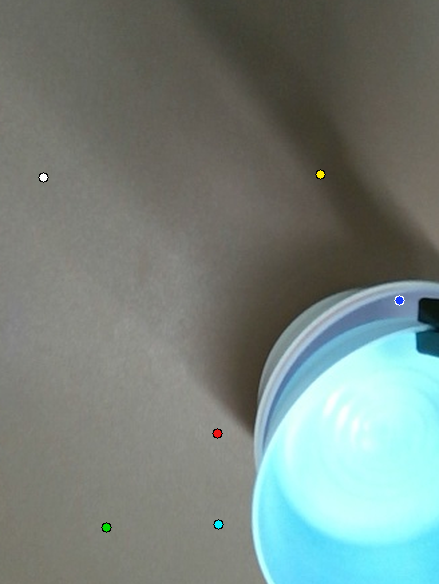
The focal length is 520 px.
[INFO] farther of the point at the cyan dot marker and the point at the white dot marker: The point at the cyan dot marker.
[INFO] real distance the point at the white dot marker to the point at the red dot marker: 0.130 m.
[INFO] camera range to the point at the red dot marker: 0.232 m.
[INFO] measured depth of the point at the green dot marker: 0.235 m.
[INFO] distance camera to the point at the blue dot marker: 0.185 m.
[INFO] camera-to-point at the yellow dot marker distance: 0.215 m.
